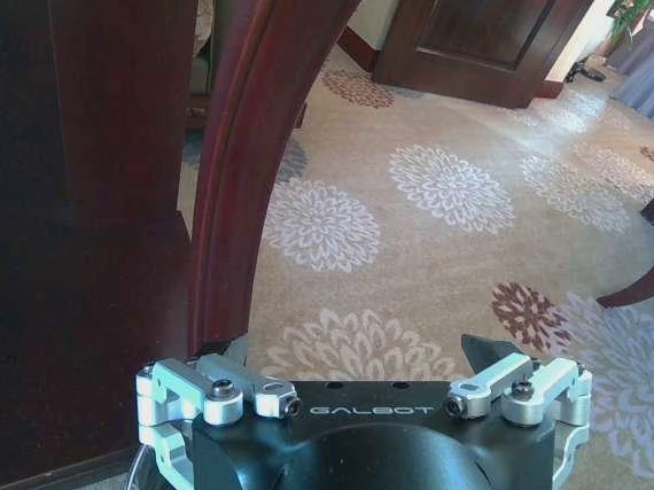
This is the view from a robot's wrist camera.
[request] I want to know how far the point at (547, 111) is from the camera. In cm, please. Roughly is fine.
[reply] About 226 centimeters.
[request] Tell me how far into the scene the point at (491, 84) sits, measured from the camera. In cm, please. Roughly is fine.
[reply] The point at (491, 84) sits about 202 centimeters away.
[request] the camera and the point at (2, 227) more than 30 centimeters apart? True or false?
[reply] true
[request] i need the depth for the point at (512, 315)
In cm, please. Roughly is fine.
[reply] Close to 108 centimeters.
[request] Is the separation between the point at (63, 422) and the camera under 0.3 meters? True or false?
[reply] false
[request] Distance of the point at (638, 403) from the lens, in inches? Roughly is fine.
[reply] 39 inches.
